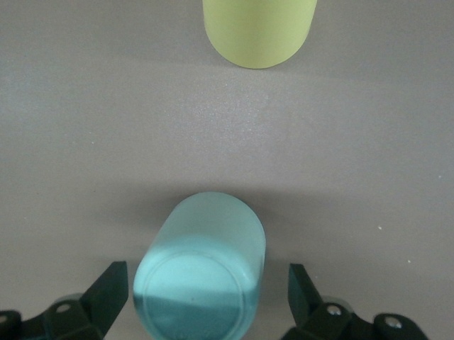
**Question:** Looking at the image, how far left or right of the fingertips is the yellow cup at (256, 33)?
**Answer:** 26 millimeters right

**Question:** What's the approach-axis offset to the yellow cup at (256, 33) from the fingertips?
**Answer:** 6 millimeters

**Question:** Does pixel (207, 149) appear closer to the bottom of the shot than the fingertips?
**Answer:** no

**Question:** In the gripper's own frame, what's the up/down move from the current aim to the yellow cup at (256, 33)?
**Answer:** 138 millimeters up

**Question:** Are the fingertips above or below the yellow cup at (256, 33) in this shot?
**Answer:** below

